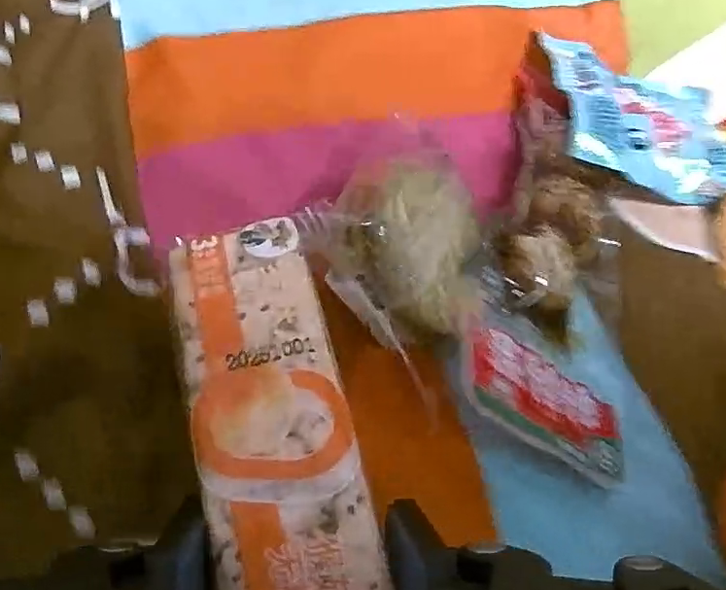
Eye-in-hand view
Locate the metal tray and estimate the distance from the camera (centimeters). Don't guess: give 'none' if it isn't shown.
none

How far away does pixel 3,181 sit from the point where this was shot? Answer in centimeters.
17.4 cm

Does the photo show an orange snack bar? True or false?
True

